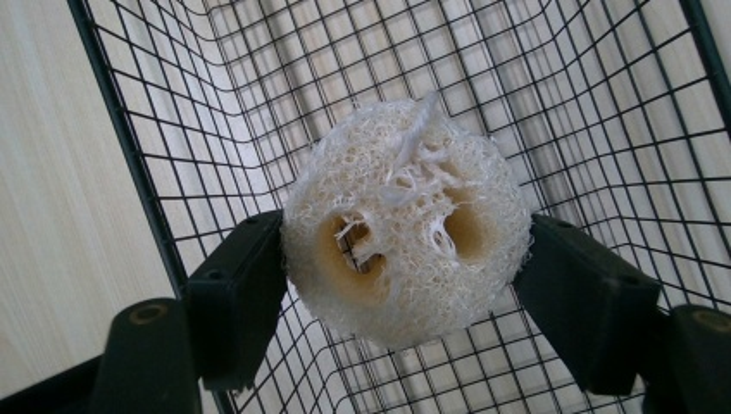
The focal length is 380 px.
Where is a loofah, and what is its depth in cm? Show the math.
Position in the image: (407, 225)
Edge pixels: (290, 273), (510, 174)
Apparent size = √((510 - 290)² + (273 - 174)²) = 241 px
Real size ≈ 5.2 cm
Depth = focal length × real size / apparent size = 380 × 5.2 / 241 = 8.2 cm
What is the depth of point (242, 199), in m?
0.180
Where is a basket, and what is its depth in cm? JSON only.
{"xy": [564, 75], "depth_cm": 16.1}
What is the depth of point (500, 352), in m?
0.171
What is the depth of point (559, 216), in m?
0.165
